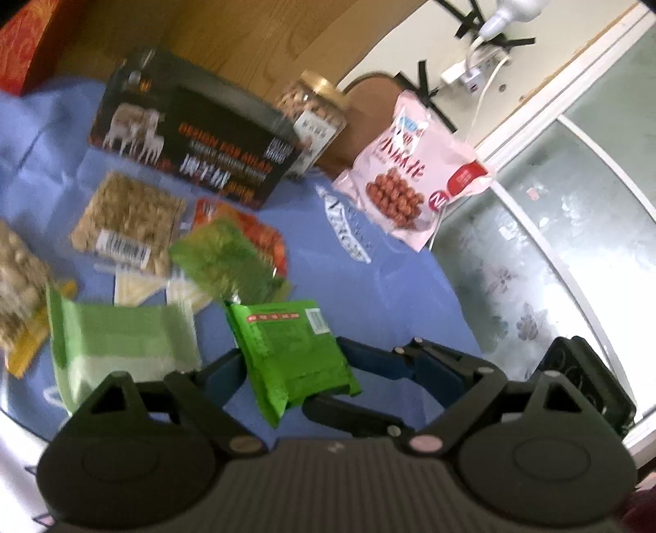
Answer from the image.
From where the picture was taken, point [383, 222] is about 563 millimetres away.
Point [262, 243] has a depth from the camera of 262 millimetres.
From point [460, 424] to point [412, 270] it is 439 millimetres.
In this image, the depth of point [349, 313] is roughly 307 millimetres.
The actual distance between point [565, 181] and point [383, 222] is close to 466 millimetres.
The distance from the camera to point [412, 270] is 491 millimetres.
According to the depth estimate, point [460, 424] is 65 millimetres from the camera.
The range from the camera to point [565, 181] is 539 millimetres.
